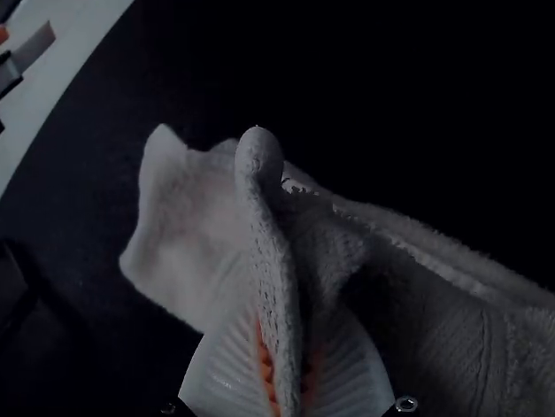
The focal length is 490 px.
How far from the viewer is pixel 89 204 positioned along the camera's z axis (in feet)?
1.17

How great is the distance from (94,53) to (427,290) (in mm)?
445

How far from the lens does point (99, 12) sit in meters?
0.55

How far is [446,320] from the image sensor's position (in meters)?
0.15

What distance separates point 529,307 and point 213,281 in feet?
0.52

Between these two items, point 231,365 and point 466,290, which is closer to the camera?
point 231,365

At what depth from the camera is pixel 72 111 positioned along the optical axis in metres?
0.44

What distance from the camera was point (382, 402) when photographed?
10.2 centimetres

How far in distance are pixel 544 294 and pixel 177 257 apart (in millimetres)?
193

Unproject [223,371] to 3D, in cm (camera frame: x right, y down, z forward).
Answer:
(-1.3, 4.0, 11.3)

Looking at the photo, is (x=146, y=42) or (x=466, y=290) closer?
(x=466, y=290)

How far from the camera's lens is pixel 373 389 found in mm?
105

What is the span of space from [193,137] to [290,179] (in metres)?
0.10

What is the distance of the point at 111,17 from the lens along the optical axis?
0.52 m

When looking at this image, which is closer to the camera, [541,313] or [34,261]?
[541,313]

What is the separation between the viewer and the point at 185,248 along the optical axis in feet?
0.88

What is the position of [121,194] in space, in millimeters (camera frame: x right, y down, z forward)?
(-112, -10, 336)

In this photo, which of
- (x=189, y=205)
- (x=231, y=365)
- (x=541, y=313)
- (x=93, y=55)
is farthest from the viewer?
(x=93, y=55)

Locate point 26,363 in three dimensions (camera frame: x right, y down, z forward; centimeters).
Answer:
(-21.2, 12.9, 33.9)

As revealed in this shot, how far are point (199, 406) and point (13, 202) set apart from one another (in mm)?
440

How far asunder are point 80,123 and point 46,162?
0.06 metres

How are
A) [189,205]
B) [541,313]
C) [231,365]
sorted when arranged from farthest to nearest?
[189,205] → [541,313] → [231,365]

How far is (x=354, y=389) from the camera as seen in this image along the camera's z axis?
0.347ft
